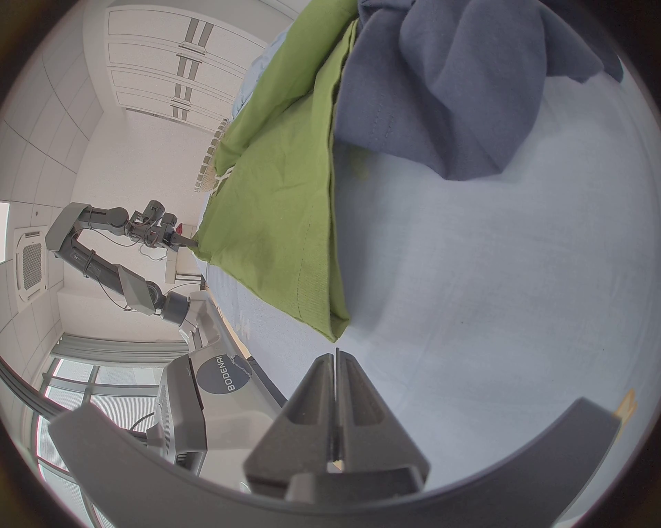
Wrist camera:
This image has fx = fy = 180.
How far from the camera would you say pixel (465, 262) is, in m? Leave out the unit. 0.064
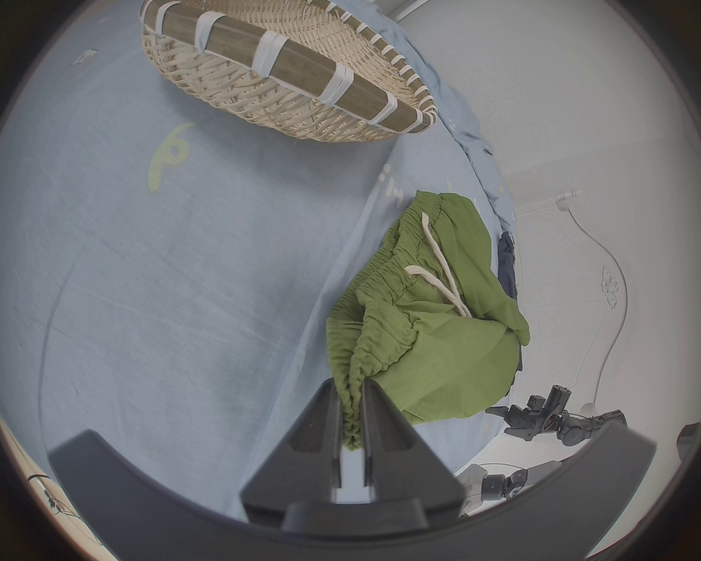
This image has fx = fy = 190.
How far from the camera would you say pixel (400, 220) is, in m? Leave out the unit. 0.171
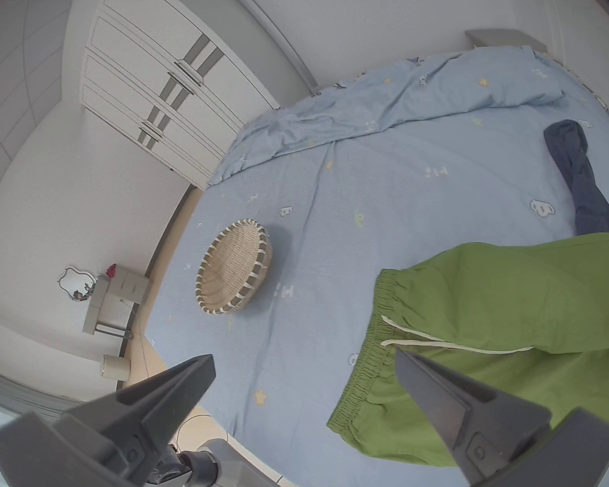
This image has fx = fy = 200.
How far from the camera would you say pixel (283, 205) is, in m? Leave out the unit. 0.601
